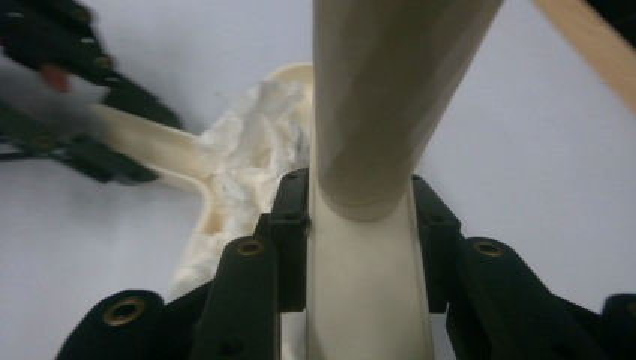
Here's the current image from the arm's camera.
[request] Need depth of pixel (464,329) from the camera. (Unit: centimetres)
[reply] 6.8 cm
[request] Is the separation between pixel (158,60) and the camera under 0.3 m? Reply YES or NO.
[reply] YES
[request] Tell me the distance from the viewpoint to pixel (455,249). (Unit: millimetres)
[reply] 75 mm
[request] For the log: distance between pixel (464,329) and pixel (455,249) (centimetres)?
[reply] 1.7 cm
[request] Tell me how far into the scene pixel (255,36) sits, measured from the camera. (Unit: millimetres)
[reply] 251 mm
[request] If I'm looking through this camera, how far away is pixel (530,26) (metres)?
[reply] 0.294 m
